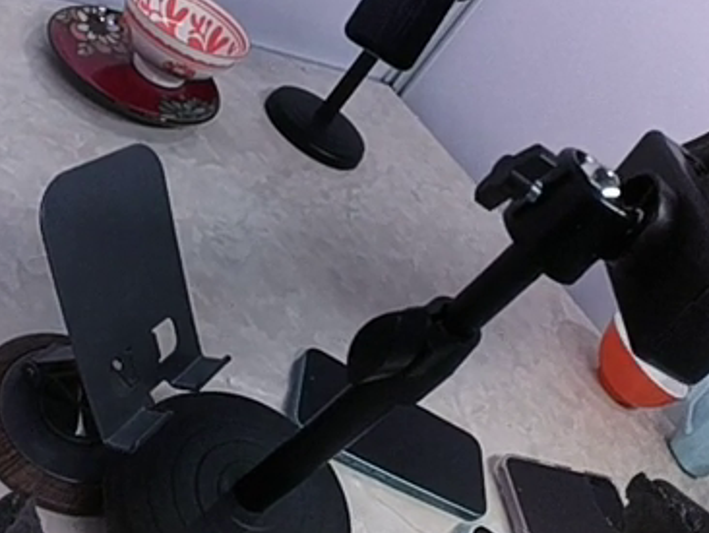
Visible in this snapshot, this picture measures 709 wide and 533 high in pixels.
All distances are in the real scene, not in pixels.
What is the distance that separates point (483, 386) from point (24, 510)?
47.3 cm

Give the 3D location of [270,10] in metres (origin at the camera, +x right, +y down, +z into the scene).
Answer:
(-0.099, -0.301, 0.764)

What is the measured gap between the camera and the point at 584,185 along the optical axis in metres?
0.158

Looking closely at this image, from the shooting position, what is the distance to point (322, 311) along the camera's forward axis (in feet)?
1.561

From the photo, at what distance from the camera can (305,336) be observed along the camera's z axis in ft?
1.457

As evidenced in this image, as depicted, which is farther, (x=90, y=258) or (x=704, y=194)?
(x=90, y=258)

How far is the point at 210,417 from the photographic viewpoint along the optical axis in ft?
0.941

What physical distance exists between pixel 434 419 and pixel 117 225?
0.282 metres

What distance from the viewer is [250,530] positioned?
0.865 feet

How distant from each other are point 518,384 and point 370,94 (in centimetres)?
46.5

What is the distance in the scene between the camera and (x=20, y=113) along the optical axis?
41.3 centimetres

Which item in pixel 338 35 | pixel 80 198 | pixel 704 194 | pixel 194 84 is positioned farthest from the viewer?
pixel 338 35

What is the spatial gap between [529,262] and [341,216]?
42.1cm

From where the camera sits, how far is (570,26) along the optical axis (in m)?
0.864

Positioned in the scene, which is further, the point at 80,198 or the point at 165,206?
the point at 165,206

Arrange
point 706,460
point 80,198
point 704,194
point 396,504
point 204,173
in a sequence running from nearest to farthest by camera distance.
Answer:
point 704,194 → point 80,198 → point 396,504 → point 204,173 → point 706,460

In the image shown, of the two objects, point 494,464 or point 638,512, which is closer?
point 638,512

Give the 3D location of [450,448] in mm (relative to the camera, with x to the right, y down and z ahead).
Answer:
(63, 120, 438)

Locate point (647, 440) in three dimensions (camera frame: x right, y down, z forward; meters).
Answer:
(0.303, 0.185, 0.653)

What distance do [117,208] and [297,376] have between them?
20.4 cm

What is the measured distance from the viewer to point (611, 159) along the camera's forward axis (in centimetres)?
84.4

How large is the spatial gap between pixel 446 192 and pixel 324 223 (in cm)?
26.4

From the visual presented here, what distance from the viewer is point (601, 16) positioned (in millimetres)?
834
